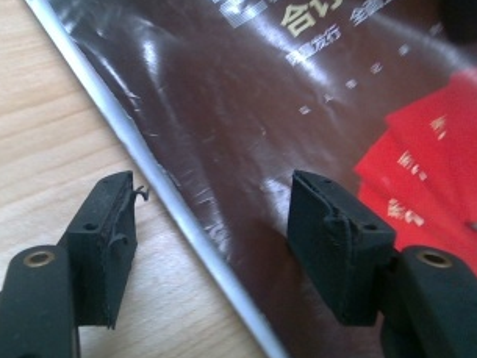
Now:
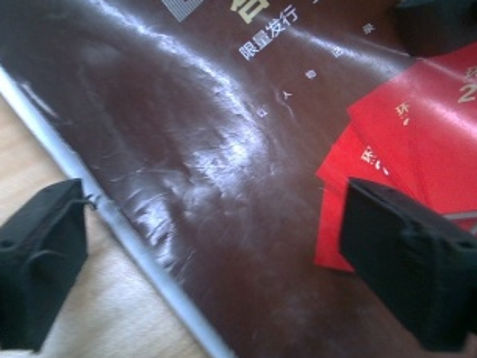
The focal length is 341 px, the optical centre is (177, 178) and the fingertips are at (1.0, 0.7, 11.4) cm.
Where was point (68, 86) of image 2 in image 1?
[136, 73]
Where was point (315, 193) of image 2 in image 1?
[352, 186]
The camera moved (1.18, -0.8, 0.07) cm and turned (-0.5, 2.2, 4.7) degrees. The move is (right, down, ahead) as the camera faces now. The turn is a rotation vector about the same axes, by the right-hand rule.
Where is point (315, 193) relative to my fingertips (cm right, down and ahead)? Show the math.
Match in image 1: (352, 186)
Lens distortion: small
With the camera's turn undone = (352, 186) rotated by (0.5, -2.2, -4.7) degrees = (336, 169)
Disparity in y = 169 − 193 = -24 px
Pixels from centre = 169 − 178 = -9 px
Depth = (focal length × move down − pixels from centre × move ahead) ÷ disparity = (341 × (-0.8) − (-9) × 0.07) ÷ (-24) = (-272.8 − (-0.63)) ÷ (-24) = -272.17 ÷ (-24) = 11.3 cm
Right of the camera = (x − centre x) × depth ÷ focal length = (315 − 177) × 11.3 ÷ 341 = 4.6 cm
Down from the camera = (y − centre y) × depth ÷ focal length = (193 − 178) × 11.3 ÷ 341 = 0.5 cm
Offset = (right, down, depth) − fingertips = (4.6, 0.5, 11.3) − (1.0, 0.7, 11.4) = (3.6, -0.2, -0.1) cm
Between the fingers? maybe
